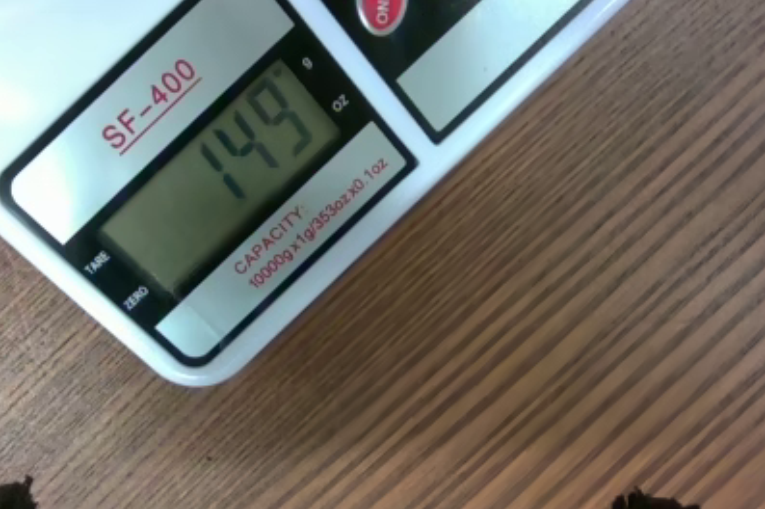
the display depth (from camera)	130 mm
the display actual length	50 mm
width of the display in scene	20 mm
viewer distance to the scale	125 mm
